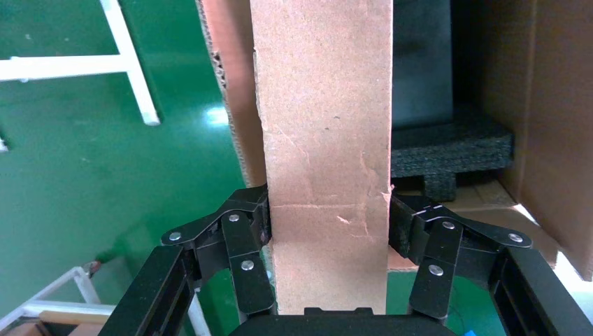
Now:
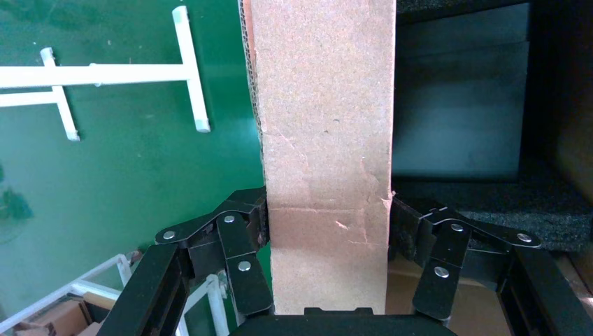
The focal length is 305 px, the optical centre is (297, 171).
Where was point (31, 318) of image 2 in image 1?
out of view
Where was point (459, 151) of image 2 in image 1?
[402, 101]
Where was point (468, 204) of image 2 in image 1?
[415, 142]
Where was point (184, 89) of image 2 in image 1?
[124, 81]
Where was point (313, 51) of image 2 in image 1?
moved
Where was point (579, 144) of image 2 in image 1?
[496, 81]
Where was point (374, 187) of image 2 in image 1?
moved
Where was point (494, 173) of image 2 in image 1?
[434, 117]
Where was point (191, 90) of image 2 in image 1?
[133, 82]
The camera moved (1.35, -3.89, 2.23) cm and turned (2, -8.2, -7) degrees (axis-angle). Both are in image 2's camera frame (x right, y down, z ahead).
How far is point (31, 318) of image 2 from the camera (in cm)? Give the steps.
In image 1: out of view, so can't triangulate
Depth by eye ≈ 133.0 cm
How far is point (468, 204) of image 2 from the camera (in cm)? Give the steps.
In image 1: (415, 142)
Lens distortion: small
Corrected for the turn = (415, 142) rotated by (-2, 8.2, 7) degrees = (470, 169)
Parallax in y = 169 - 204 = -35 px
Pixels from centre = 169 - 171 = -2 px
Depth = (focal length · move down - pixels from centre · move ahead) / parallax = (305 · (-3.89) - (-2) · 2.23) / (-35) = (-1186.45 - (-4.46)) / (-35) = -1181.99 / (-35) = 33.8 cm
